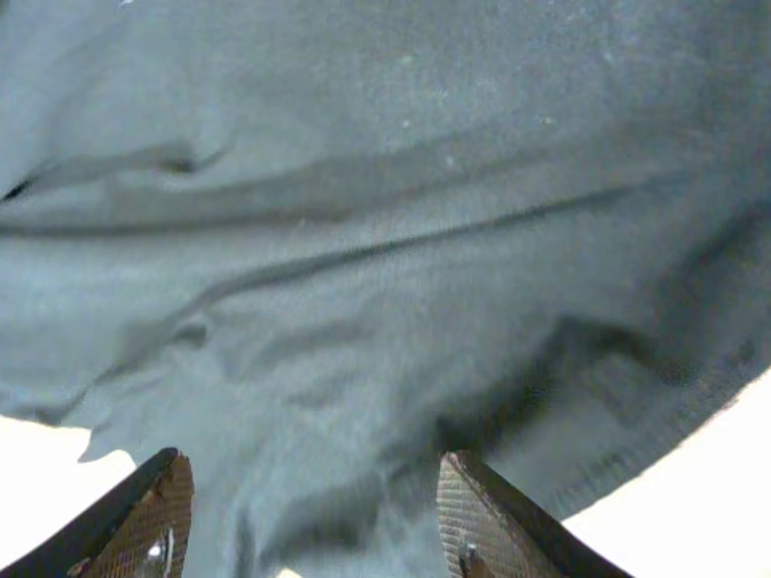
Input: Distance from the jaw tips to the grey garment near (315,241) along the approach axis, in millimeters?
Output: 132 mm in the pointing direction.
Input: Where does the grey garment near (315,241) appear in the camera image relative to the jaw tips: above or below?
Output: The grey garment near (315,241) appears above the jaw tips in the camera image.
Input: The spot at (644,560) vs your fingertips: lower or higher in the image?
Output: The spot at (644,560) is lower in the image.
